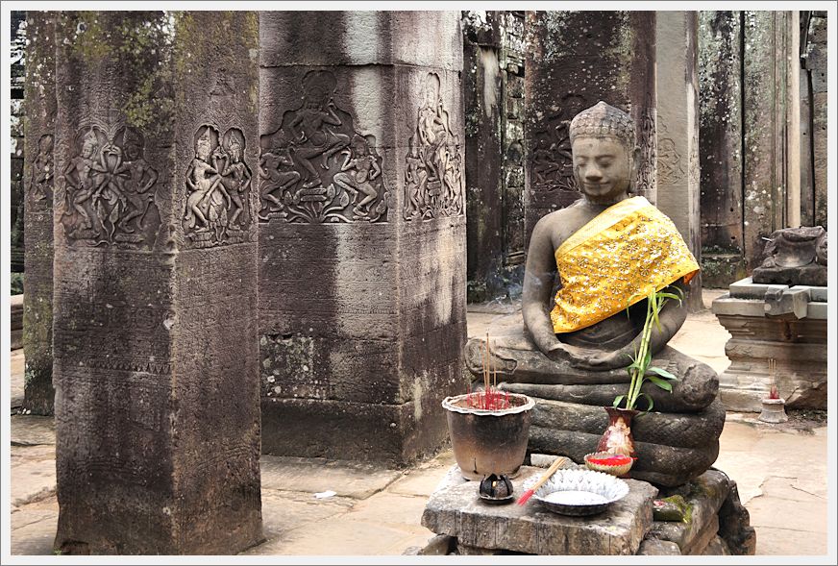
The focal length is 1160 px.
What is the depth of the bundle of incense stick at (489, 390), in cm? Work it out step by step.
Endpoints: (486, 333), (506, 406)
True span ≈ 29.8 cm
Span in the image = √((506 - 486)² + (406 - 333)²) = 76 px
Depth = focal length × true span / span in the image = 1160 × 29.8 / 76 = 454.8 cm
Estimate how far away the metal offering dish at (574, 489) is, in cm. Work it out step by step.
Endpoints: (535, 492), (628, 492)
True span ≈ 34.8 cm
Span in the image = 628 - 535 = 93 px
Depth = focal length × true span / span in the image = 1160 × 34.8 / 93 = 434.1 cm
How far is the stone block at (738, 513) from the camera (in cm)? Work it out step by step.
Endpoints: (734, 481), (734, 555)
True span ≈ 32.8 cm
Span in the image = 555 - 481 = 74 px
Depth = focal length × true span / span in the image = 1160 × 32.8 / 74 = 514.2 cm
